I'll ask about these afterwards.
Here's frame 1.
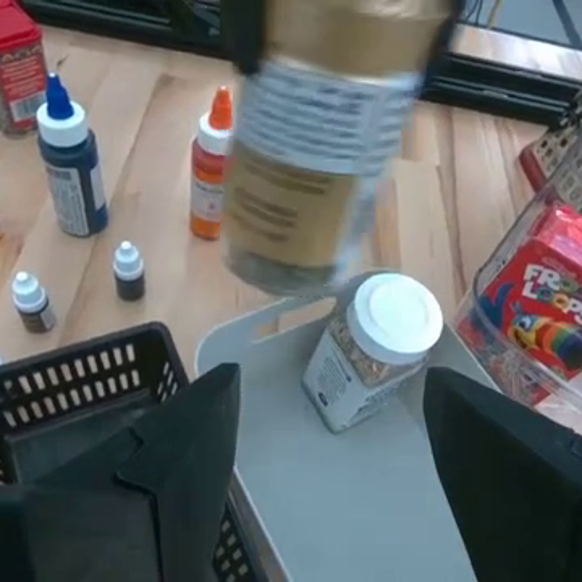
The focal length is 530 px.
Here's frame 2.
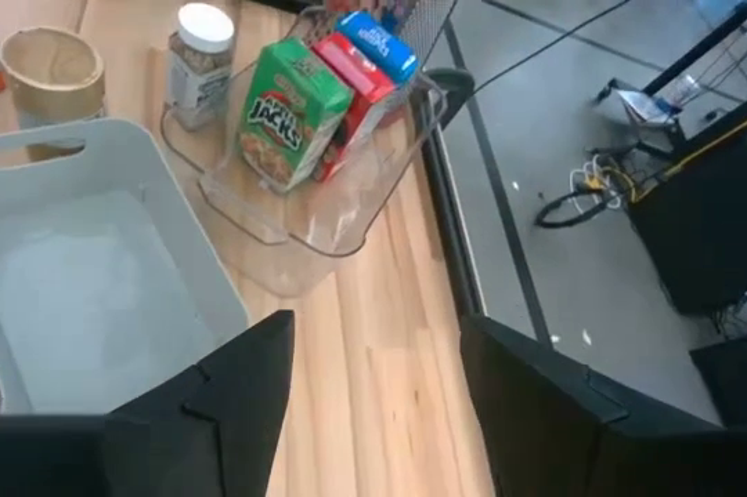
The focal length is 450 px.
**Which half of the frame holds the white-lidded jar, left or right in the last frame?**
Left.

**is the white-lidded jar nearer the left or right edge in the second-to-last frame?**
Right.

